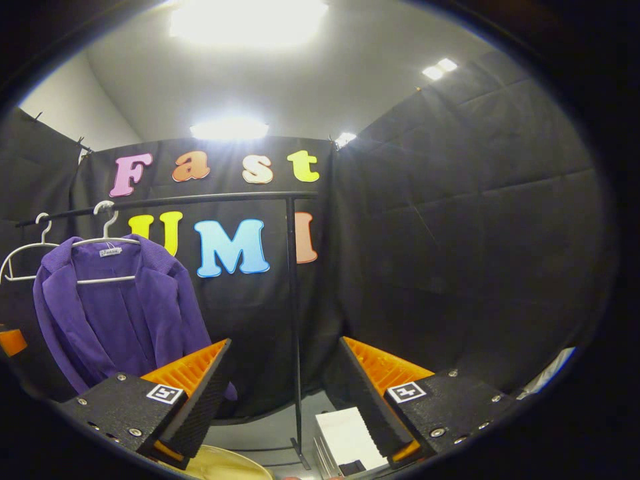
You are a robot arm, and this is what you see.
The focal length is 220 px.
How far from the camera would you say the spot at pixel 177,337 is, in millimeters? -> 346 millimeters.
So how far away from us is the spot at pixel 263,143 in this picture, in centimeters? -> 119.1 centimeters.
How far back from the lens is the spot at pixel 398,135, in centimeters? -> 83.9 centimeters.
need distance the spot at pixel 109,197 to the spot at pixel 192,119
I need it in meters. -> 2.023 meters.
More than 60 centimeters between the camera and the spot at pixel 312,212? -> Yes.
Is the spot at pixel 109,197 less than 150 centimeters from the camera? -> Yes.
